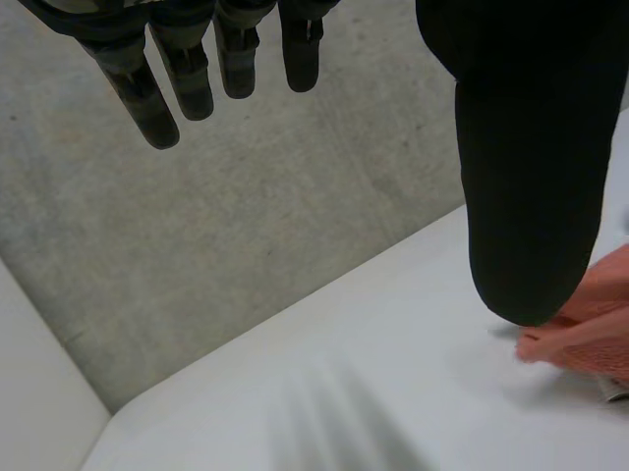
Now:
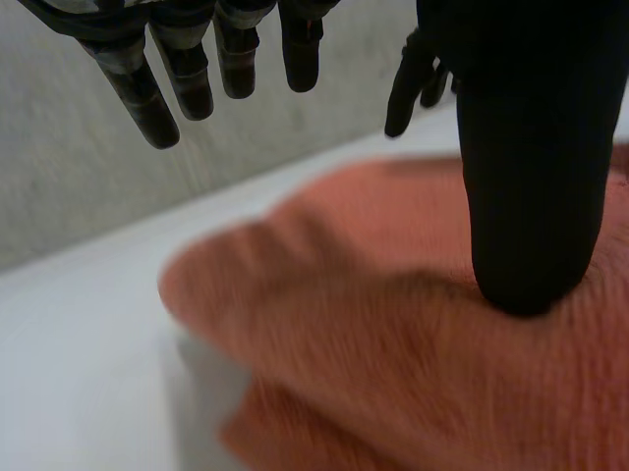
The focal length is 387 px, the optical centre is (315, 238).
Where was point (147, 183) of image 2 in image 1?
[352, 236]
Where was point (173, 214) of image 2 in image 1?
[378, 261]
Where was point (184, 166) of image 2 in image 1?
[379, 217]
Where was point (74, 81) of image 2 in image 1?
[292, 164]
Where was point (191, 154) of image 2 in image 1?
[384, 206]
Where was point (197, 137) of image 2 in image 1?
[387, 190]
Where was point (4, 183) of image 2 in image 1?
[250, 254]
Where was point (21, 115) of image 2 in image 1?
[258, 198]
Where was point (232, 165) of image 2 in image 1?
[419, 209]
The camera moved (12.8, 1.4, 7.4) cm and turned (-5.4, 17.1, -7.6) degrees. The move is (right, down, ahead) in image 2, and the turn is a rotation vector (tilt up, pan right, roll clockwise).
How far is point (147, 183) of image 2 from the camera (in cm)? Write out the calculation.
In image 1: (352, 236)
Lens distortion: small
With the camera's turn undone = (352, 236) rotated by (5.4, -17.1, 7.6) degrees = (238, 196)
Parallax in x = 238 - 147 = 91 px
Pixels from centre = 238 - 315 = -77 px
Depth = (focal length * move right - pixels from centre * move ahead) / parallax = (387 * 12.8 - (-77) * 7.4) / 91 = (4953.6 - (-569.8)) / 91 = 5523.4 / 91 = 60.7 cm
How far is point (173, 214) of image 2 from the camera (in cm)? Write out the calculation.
In image 1: (378, 261)
Lens distortion: small
With the camera's turn undone = (378, 261) rotated by (5.4, -17.1, 7.6) degrees = (261, 225)
Parallax in x = 261 - 173 = 88 px
Pixels from centre = 261 - 315 = -54 px
Depth = (focal length * move right - pixels from centre * move ahead) / parallax = (387 * 12.8 - (-54) * 7.4) / 88 = (4953.6 - (-399.6)) / 88 = 5353.2 / 88 = 60.8 cm
